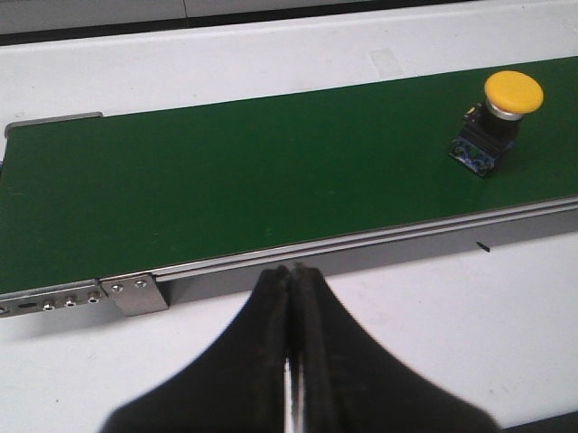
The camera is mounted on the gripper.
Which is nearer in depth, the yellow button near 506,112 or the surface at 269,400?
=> surface at 269,400
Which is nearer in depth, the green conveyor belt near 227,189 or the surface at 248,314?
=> surface at 248,314
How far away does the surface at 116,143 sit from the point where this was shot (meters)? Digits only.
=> 0.364
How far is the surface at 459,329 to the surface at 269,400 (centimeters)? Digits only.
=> 33.4
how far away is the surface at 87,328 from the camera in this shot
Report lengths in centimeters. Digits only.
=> 34.9
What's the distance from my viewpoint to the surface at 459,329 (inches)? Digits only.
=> 14.1
